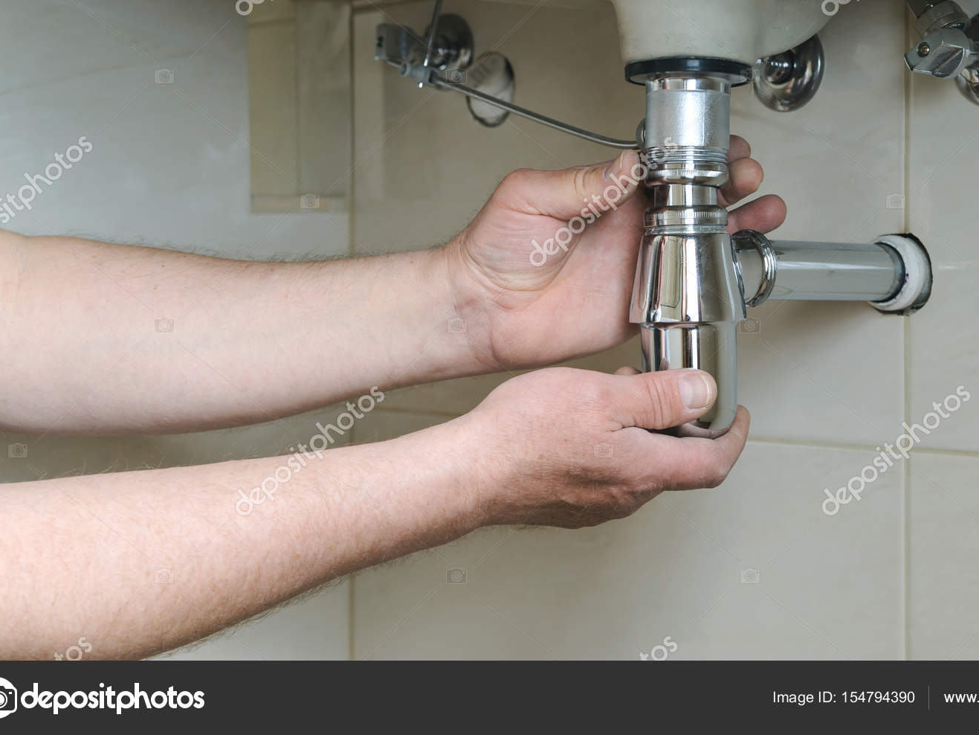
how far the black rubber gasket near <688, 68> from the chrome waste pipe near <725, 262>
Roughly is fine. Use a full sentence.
The black rubber gasket near <688, 68> and the chrome waste pipe near <725, 262> sit about 106 mm from each other.
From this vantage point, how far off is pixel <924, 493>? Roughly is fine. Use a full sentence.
From the viewpoint of this photo, pixel <924, 493> is 989 mm away.
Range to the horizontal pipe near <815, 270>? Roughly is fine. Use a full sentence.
Looking through the camera, the horizontal pipe near <815, 270> is about 920 mm away.
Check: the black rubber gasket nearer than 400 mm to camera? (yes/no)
No.
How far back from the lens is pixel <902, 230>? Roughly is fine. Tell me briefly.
Pixel <902, 230> has a depth from the camera of 990 mm.
